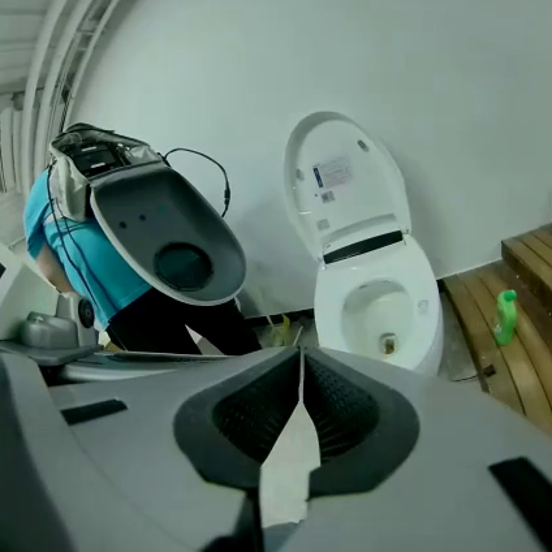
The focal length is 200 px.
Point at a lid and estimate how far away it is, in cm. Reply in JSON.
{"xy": [344, 182], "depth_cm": 69.1}
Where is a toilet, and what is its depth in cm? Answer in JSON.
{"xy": [376, 289], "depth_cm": 65.1}
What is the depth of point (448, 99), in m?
0.504
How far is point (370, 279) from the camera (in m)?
0.619
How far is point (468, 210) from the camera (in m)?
0.672
